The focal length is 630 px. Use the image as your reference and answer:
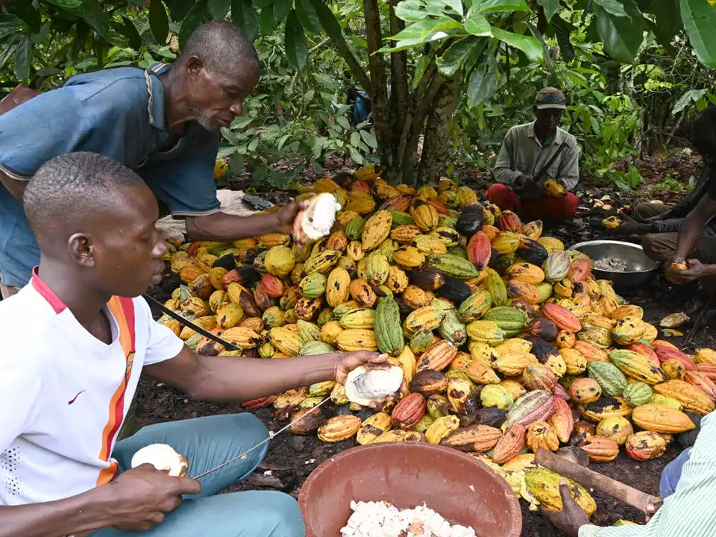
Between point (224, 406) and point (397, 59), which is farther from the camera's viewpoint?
point (397, 59)

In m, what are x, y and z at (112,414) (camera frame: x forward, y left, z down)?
(1.67, 0.63, 0.38)

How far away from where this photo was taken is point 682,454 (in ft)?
6.73

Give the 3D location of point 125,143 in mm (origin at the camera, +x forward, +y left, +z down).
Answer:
(2206, 789, -426)

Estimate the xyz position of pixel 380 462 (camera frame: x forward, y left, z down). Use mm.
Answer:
(2143, -77, 664)

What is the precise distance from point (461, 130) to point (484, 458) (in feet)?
13.9

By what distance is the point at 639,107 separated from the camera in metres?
7.41

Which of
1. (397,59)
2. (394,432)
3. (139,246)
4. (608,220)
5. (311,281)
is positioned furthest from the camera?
(608,220)

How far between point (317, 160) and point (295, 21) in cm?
314

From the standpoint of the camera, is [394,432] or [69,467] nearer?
[69,467]

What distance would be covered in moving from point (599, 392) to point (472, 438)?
0.71 m

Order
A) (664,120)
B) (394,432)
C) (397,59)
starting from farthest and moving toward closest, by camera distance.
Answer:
(664,120), (397,59), (394,432)

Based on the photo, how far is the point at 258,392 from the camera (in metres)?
2.16

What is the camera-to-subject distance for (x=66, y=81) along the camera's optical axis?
7.26ft

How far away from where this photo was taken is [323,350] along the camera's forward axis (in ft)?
10.3

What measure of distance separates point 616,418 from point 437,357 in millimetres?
864

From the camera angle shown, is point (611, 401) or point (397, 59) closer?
point (611, 401)

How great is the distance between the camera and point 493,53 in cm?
166

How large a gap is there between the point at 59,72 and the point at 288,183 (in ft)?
6.39

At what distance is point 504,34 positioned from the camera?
4.10 feet

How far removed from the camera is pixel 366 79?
13.6 feet

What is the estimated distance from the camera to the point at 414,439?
267 centimetres

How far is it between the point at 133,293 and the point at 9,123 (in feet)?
2.54
